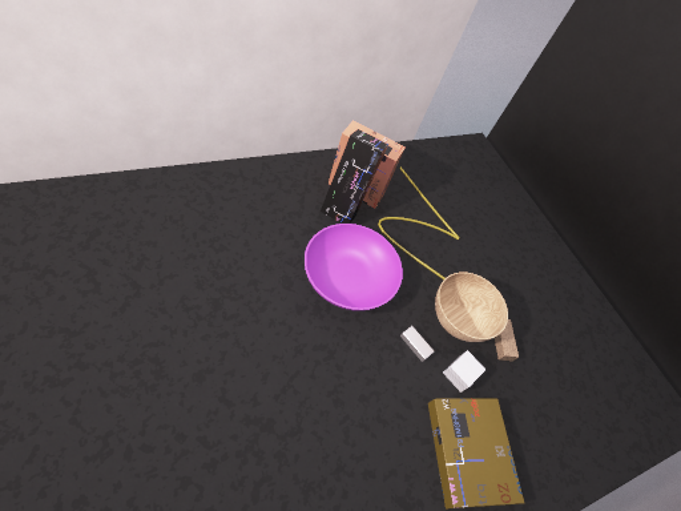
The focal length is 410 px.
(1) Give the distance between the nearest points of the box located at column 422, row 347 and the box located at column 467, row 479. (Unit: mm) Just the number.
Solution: 60
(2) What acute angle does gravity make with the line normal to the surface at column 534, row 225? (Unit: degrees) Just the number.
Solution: 0
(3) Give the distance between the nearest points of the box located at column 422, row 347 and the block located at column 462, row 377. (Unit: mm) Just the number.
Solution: 31
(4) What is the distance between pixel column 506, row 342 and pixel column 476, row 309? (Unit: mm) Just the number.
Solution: 67
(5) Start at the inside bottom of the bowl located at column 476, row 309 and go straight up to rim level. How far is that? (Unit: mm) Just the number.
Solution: 55
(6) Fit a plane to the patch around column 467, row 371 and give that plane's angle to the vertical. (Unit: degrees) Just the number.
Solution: 89
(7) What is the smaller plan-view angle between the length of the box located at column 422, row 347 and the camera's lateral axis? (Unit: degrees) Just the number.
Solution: 51
